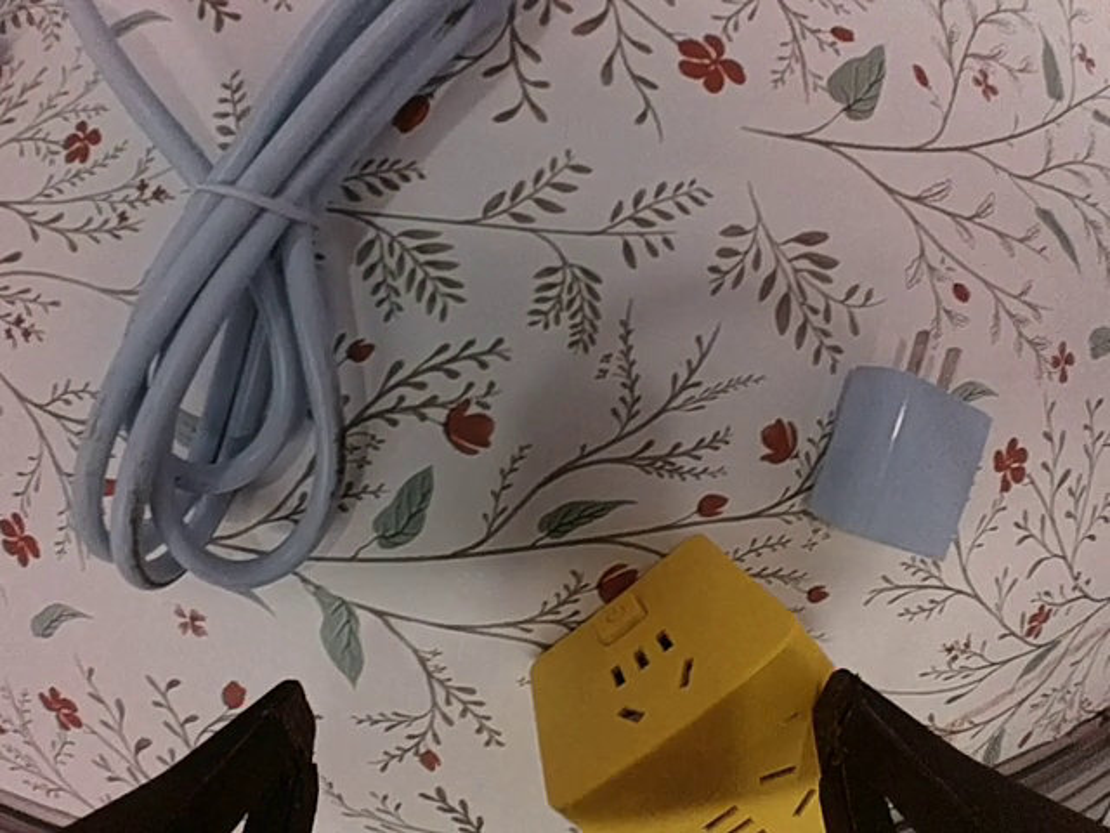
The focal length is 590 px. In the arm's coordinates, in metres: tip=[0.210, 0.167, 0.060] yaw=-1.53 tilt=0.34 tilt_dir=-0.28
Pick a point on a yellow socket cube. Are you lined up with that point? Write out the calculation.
Yellow socket cube: pixel (685, 712)
Where the gripper would land: (538, 594)
Error right in the picture ≈ 0.022 m
Error up in the picture ≈ -0.002 m
Picture right, in the arm's axes = (cos(yaw), sin(yaw)) = (cos(-1.53), sin(-1.53)) = (0.041, -0.999)
Picture up, in the arm's axes = (-sin(yaw), cos(yaw)) = (0.999, 0.041)
Move = error right · picture right + error up · picture up = 0.022 · (0.041, -0.999) + (-0.002) · (0.999, 0.041) = (-0.001, -0.022) m
Target = tip + move = (0.210, 0.167) + (-0.001, -0.022) = (0.209, 0.145) m
Distance to move = √((-0.001)² + (-0.022)²) = 0.022 m
Lined up (within 0.02 m)? 0.022 ≥ 0.02, so no
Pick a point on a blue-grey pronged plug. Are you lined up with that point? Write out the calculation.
Blue-grey pronged plug: pixel (902, 460)
Where the gripper would land: (538, 594)
Error right in the picture ≈ 0.088 m
Error up in the picture ≈ 0.034 m
Picture right, in the arm's axes = (cos(yaw), sin(yaw)) = (cos(-1.53), sin(-1.53)) = (0.041, -0.999)
Picture up, in the arm's axes = (-sin(yaw), cos(yaw)) = (0.999, 0.041)
Move = error right · picture right + error up · picture up = 0.088 · (0.041, -0.999) + 0.034 · (0.999, 0.041) = (0.038, -0.087) m
Target = tip + move = (0.210, 0.167) + (0.038, -0.087) = (0.248, 0.080) m
Distance to move = √(0.038² + (-0.087)²) = 0.095 m
Lined up (within 0.02 m)? 0.095 ≥ 0.02, so no
